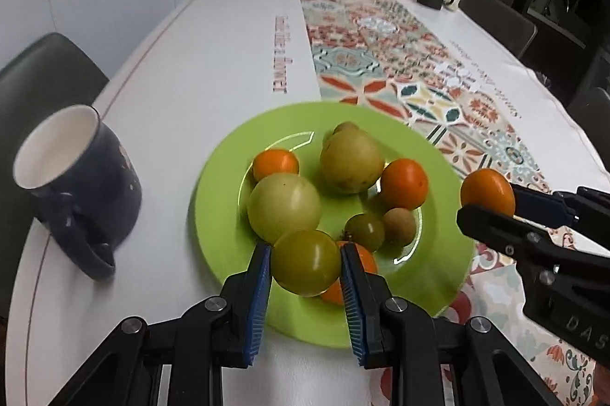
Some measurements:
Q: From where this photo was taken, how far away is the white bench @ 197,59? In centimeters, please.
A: About 36.2 cm.
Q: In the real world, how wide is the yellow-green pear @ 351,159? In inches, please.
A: It measures about 1.9 in.
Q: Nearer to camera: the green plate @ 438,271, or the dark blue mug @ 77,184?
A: Should be the dark blue mug.
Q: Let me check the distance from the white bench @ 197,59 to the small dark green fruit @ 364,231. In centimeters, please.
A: approx 33.6 cm
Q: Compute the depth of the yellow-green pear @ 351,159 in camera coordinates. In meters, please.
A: Somewhere near 0.199 m.
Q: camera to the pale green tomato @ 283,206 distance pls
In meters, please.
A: Maybe 0.170 m.
